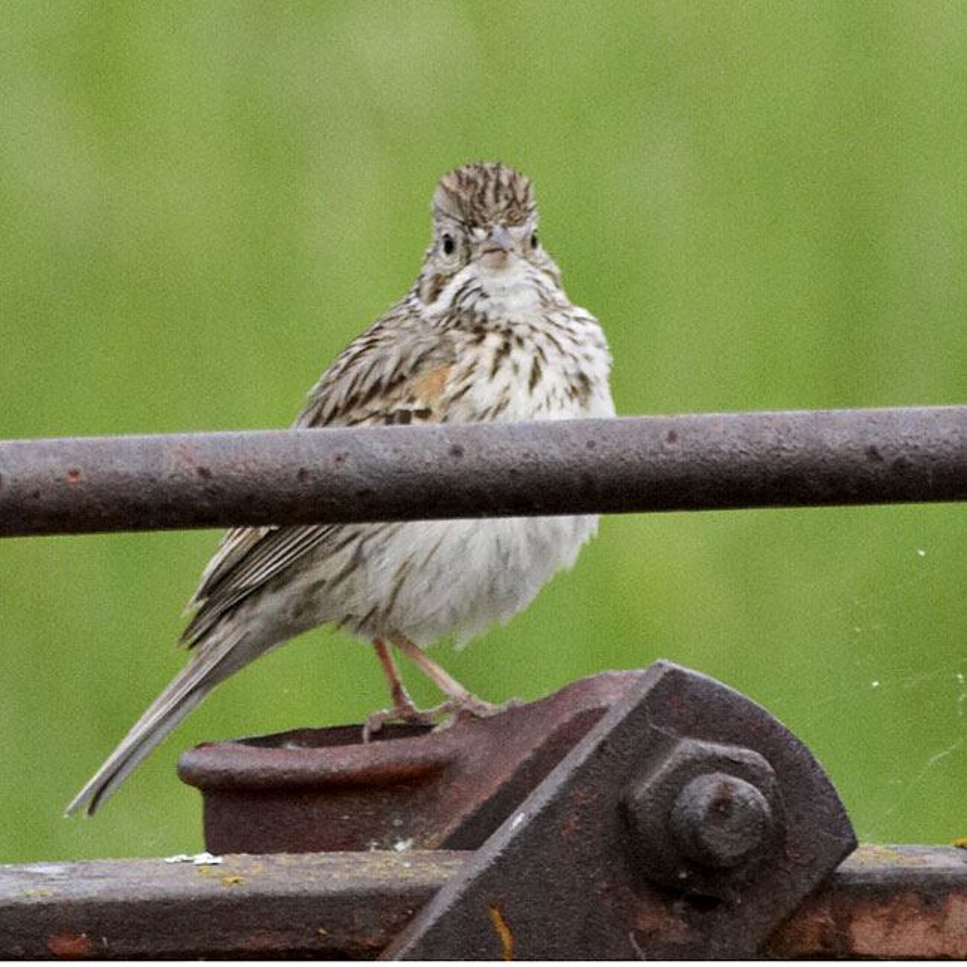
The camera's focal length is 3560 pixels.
depth reading for the metal nut near (704, 815):
65.9 cm
the metal nut near (704, 815) physical width:
2.6 cm
distance from the metal nut near (704, 815) to the rusty metal bracket near (561, 817):
2.6 cm
